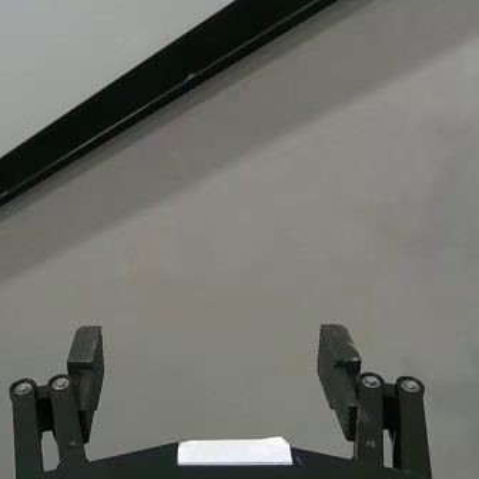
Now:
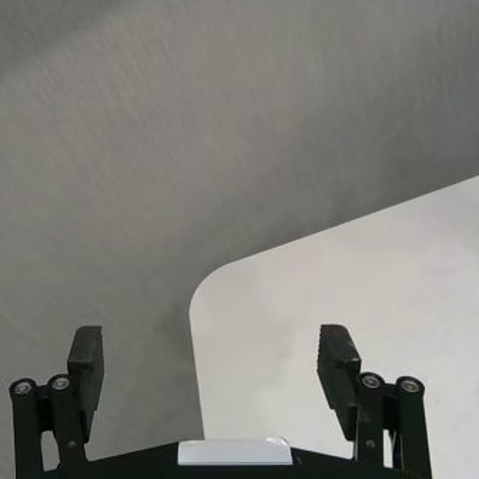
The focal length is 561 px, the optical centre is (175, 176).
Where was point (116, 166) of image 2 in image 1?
[250, 369]
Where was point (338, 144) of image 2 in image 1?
[456, 322]
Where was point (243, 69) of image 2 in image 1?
[351, 271]
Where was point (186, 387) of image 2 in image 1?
out of view
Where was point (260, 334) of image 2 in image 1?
out of view
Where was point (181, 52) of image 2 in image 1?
[295, 266]
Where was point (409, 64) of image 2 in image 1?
out of view
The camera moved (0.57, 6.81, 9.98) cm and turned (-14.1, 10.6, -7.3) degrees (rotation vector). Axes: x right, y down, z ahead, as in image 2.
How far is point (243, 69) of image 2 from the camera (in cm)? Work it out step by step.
In image 1: (351, 271)
Lens distortion: small
Corrected for the turn = (351, 271) rotated by (14.1, -10.6, 7.3) degrees = (236, 145)
Shift in y = 145 − 69 = 76 px
Pixels from centre = 145 − 176 = -31 px
Depth = (focal length × move down − pixels from centre × move ahead) / shift = (561 × 6.81 − (-31) × 9.98) / 76 = (3820.41 − (-309.38)) / 76 = 4129.79 / 76 = 54.3 cm
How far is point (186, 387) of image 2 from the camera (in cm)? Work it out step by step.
In image 1: out of view, so can't triangulate
Estimated depth ≈ 76.0 cm
